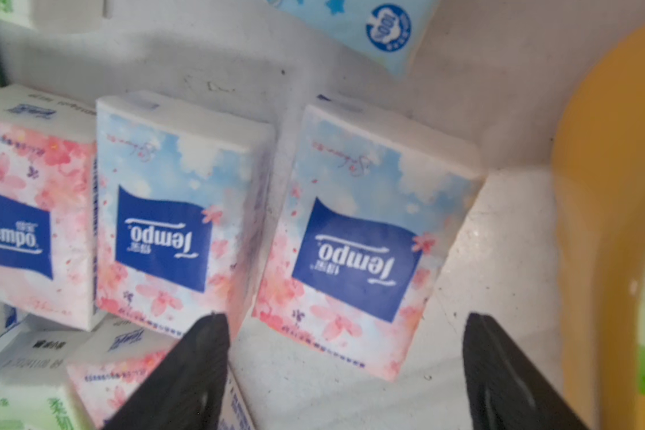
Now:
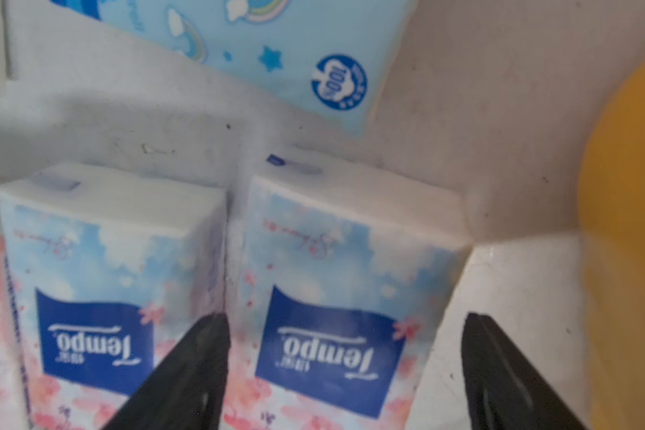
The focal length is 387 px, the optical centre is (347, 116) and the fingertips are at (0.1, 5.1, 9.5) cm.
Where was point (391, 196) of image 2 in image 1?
[419, 135]
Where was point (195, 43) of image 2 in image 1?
out of view
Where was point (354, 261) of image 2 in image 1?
[386, 180]
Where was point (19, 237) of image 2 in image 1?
[111, 141]
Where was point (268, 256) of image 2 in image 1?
[314, 172]
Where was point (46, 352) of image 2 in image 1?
[120, 242]
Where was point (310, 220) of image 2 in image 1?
[352, 143]
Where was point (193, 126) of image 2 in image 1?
[253, 70]
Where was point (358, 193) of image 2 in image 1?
[392, 129]
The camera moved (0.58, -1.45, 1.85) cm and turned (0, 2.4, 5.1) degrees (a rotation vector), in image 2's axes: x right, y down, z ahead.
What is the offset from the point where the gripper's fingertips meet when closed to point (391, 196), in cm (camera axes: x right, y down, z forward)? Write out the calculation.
In image 1: (419, 135)
Lens distortion: small
Corrected for the turn = (419, 135) rotated by (0, -2.4, -5.1) degrees = (404, 129)
Disparity in y = 129 - 196 = -67 px
Pixels from centre = 129 - 116 = 13 px
Depth = (focal length × move down - pixels from centre × move ahead) / disparity = (387 × (-1.45) - 13 × 1.85) / (-67) = (-561.15 - 24.05) / (-67) = -585.2 / (-67) = 8.7 cm
Right of the camera = (x - centre x) × depth / focal length = (391 - 347) × 8.7 / 387 = 1.0 cm
Down from the camera = (y - centre y) × depth / focal length = (196 - 116) × 8.7 / 387 = 1.8 cm
From the fingertips = (right, down, depth) - fingertips = (1.0, 1.8, 8.7) - (0.1, 5.1, 9.5) = (0.9, -3.3, -0.8) cm
Between the fingers? no
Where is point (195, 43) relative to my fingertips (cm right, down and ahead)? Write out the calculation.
In image 1: out of view, so can't triangulate
Depth by eye ≈ 7.7 cm
Right of the camera ≈ -3.0 cm
Down from the camera ≈ -1.3 cm
From the fingertips = (right, down, depth) - fingertips = (-3.0, -1.3, 7.7) - (0.1, 5.1, 9.5) = (-3.1, -6.4, -1.8) cm
Between the fingers? no
